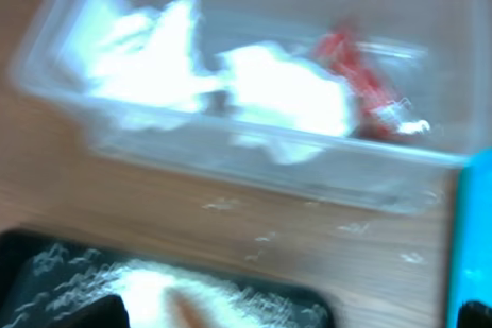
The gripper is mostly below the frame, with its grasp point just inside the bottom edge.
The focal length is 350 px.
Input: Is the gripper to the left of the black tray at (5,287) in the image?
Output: no
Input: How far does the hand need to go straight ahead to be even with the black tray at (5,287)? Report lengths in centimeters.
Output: Estimated 14 centimeters.
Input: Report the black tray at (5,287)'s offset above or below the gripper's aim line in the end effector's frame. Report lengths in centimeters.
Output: Move 11 centimeters down.
